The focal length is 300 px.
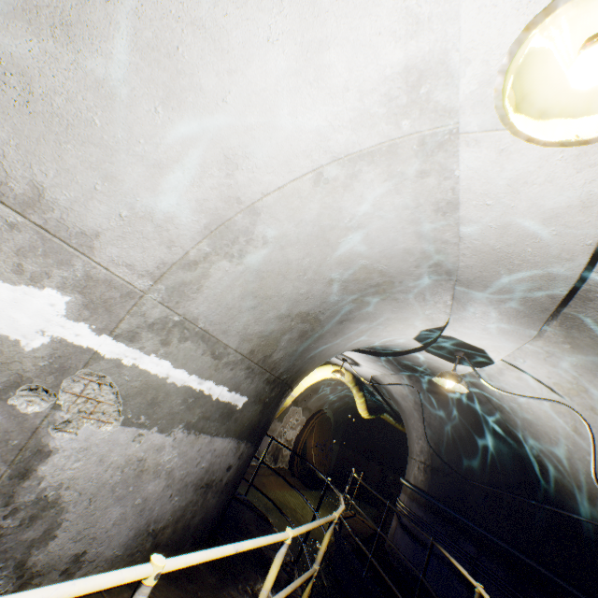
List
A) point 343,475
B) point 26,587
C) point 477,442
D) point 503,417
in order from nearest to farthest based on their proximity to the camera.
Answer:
point 26,587
point 503,417
point 477,442
point 343,475

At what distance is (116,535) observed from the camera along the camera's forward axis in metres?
2.62

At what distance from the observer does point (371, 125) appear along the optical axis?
188 cm

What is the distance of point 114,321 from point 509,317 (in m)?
3.59

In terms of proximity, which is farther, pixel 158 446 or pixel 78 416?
pixel 158 446

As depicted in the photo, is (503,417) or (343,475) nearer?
(503,417)

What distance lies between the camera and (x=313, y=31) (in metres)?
1.50

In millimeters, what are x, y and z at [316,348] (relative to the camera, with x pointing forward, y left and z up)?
(4199, -243, -702)

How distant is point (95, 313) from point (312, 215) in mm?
1744

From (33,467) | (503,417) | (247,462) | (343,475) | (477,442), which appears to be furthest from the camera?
(343,475)

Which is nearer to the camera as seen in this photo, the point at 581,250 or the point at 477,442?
the point at 581,250

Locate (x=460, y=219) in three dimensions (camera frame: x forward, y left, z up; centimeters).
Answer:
(224, -121, 60)

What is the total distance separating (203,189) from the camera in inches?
80.3

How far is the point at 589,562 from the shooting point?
366 cm

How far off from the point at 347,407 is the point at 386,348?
9859 millimetres

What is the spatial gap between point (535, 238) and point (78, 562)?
4.28 m

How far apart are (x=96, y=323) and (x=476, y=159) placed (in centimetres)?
268

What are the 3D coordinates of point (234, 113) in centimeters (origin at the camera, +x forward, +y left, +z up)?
(177, 38, 110)

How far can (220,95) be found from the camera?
5.53ft

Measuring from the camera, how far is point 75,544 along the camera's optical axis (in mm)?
2350

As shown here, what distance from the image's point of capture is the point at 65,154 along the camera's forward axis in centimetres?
160

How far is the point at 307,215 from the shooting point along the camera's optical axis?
2.45 m

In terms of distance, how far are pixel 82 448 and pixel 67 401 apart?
0.43m
